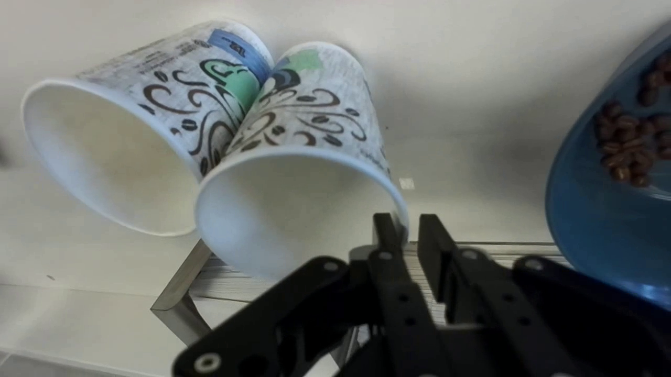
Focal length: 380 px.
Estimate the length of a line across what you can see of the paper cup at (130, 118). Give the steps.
True span: about 9.8 cm
Edge pixels: (88, 205), (170, 37)
Apparent span = sqrt((170 - 88)^2 + (205 - 37)^2) = 187 px
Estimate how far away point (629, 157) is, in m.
0.220
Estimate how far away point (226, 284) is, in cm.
30.3
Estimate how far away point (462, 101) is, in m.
0.230
